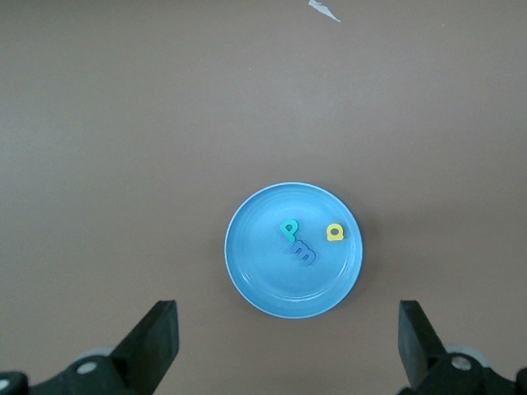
[INFO] Euclidean distance to the blue plate located at <255, 268> from fingertips: 40.8 cm
